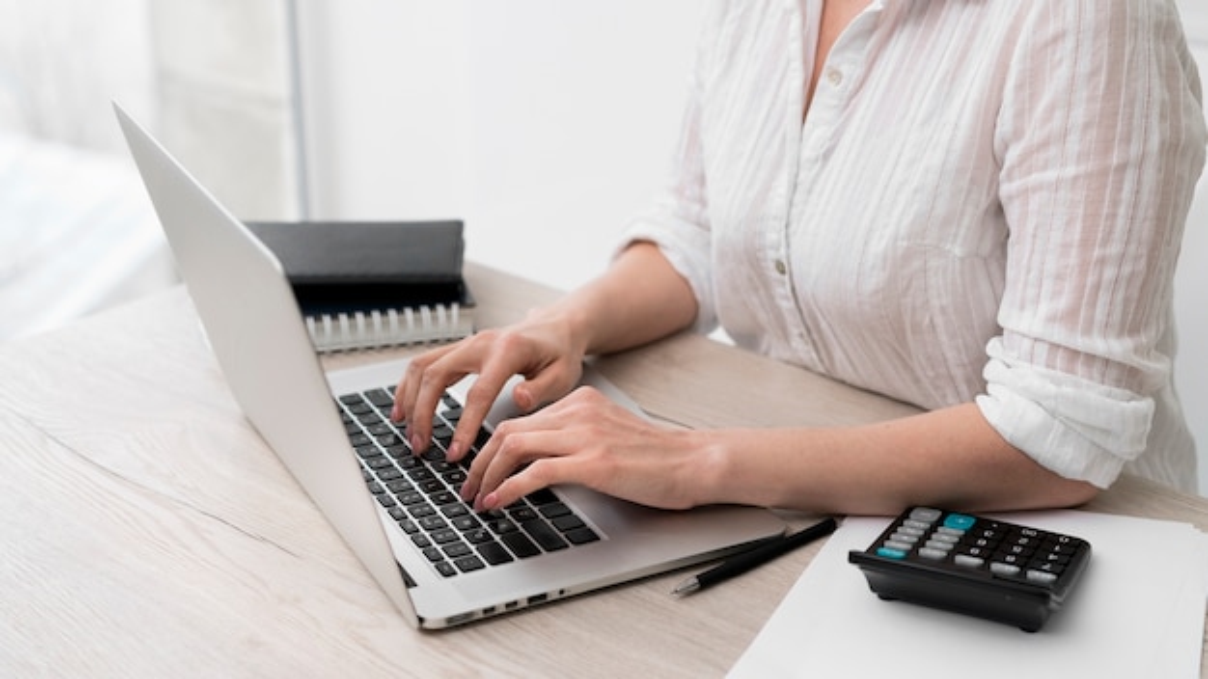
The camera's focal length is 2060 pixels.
> Give the true size of the laptop located at column 386, row 475 along its longest axis. [meters]
0.44
> Tell me the width of the black pen in the real world. [meters]
0.01
> What is the distance between the camera and the laptop located at column 386, row 475? [meters]
1.39
> In person, which is bigger, the black notebook located at column 375, row 280 or the black calculator located at column 973, row 566?
black notebook
> In this image, which is closer: the black notebook located at column 375, row 280 or the black calculator located at column 973, row 566?
black calculator
